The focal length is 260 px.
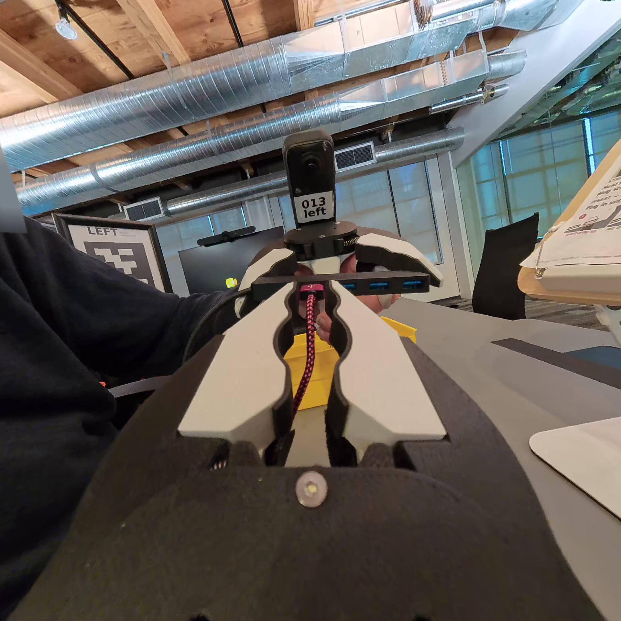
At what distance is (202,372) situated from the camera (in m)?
0.08

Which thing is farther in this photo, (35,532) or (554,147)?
(554,147)

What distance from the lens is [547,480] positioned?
0.765 ft

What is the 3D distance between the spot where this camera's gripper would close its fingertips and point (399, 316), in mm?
1108

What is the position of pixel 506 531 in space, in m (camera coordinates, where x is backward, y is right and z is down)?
(-0.048, 0.036, 0.040)

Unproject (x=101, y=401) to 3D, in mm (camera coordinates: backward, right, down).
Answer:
(-345, -276, 120)

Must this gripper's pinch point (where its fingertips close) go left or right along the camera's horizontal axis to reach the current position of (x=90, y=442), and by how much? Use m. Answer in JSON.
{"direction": "left", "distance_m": 0.258}

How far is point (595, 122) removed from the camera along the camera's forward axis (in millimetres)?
4761

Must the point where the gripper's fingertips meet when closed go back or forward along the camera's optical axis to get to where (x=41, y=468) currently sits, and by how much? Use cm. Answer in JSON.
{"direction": "forward", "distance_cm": 9.3}

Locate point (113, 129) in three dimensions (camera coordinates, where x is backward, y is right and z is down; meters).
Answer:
(-2.624, -1.989, -1.819)

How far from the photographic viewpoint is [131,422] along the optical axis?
2.56 inches

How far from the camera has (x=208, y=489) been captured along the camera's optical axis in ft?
0.16

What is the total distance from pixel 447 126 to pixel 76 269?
19.648 ft

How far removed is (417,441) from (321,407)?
427 mm

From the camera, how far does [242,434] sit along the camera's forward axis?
0.06m

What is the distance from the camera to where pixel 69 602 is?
3.7 cm

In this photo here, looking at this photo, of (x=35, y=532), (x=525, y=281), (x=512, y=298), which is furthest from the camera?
(x=512, y=298)

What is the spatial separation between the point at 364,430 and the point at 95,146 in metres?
3.96

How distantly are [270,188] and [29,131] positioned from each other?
114.35 inches

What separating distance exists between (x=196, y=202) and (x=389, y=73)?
3.46 metres

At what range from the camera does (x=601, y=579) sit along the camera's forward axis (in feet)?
0.52

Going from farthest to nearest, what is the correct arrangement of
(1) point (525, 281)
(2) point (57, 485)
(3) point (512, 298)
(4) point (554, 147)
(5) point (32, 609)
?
(4) point (554, 147) → (3) point (512, 298) → (1) point (525, 281) → (2) point (57, 485) → (5) point (32, 609)

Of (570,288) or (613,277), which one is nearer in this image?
(613,277)

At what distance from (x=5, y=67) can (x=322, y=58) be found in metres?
2.60

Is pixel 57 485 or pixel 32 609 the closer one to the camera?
pixel 32 609

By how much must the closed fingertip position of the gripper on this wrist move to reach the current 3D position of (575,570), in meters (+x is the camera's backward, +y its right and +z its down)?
(-0.014, 0.169, 0.181)

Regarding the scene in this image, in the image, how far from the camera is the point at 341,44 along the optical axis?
90.53 inches
